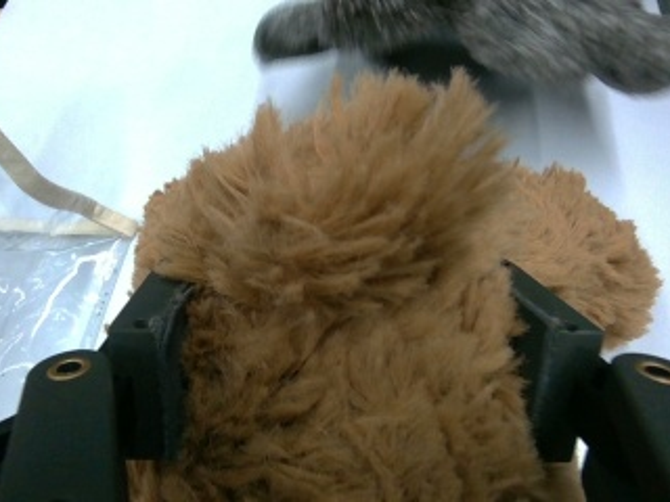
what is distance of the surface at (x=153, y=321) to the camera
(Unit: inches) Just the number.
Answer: 2.9
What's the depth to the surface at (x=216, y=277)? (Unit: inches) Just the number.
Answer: 3.3
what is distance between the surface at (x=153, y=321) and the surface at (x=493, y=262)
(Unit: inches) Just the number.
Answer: 2.5
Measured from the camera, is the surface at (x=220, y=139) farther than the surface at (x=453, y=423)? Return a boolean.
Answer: True
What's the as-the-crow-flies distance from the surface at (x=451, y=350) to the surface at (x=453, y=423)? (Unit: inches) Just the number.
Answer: 0.5
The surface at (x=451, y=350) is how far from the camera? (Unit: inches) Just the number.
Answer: 3.3
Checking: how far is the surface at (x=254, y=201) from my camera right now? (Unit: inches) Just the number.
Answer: 3.5
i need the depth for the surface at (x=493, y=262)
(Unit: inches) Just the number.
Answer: 3.6
